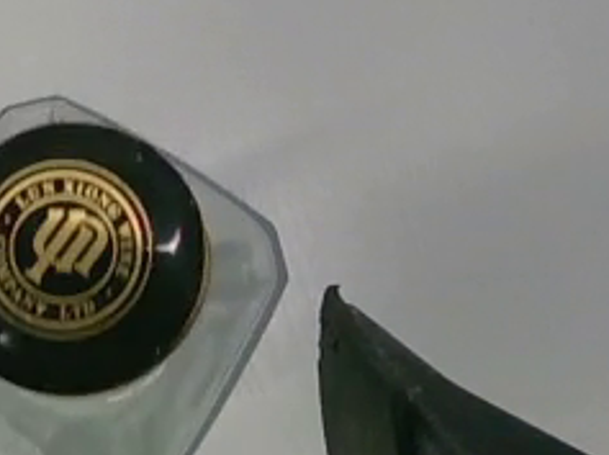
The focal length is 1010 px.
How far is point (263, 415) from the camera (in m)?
0.375
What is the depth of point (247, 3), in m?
0.401
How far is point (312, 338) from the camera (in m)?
0.382
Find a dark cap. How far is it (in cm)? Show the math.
Location: (70, 242)
Opposite edges: (71, 124), (71, 394)
Span in pixels = 394 − 124 = 270 px
True span ≈ 2.8 cm
Depth = focal length × true span / span in pixels = 1010 × 2.8 / 270 = 10.5 cm
